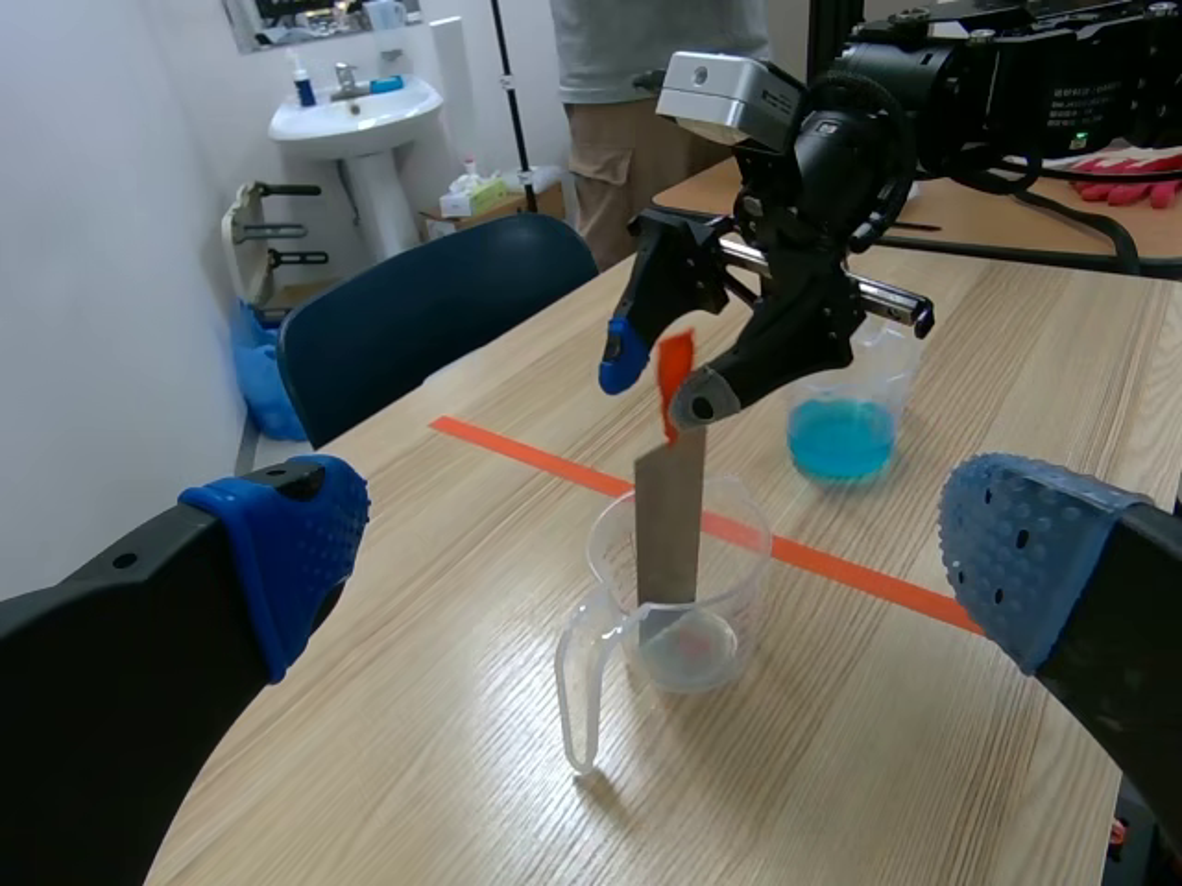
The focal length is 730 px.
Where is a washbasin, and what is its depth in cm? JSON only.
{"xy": [372, 124], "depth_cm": 234.5}
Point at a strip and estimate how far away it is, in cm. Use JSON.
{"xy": [889, 589], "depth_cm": 43.4}
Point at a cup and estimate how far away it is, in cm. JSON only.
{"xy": [691, 646], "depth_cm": 36.0}
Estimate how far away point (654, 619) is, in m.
0.339
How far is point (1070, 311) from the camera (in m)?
0.682
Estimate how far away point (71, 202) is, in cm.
135.5
